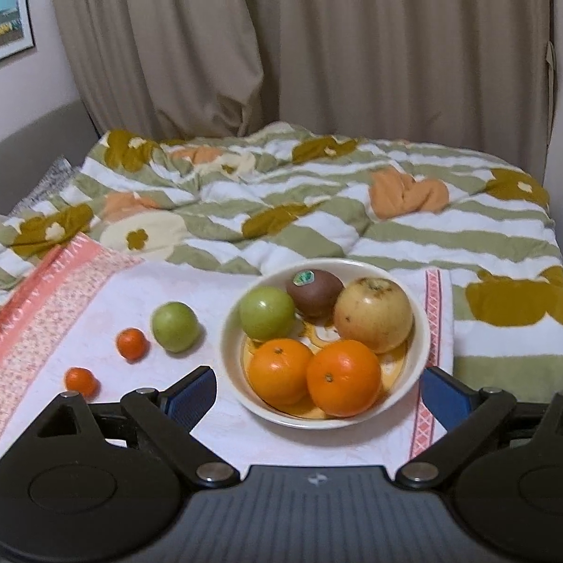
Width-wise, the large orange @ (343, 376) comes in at 5.6 cm.
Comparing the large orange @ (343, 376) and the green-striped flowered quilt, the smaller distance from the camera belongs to the large orange.
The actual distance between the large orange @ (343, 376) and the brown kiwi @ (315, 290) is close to 12.2 cm.
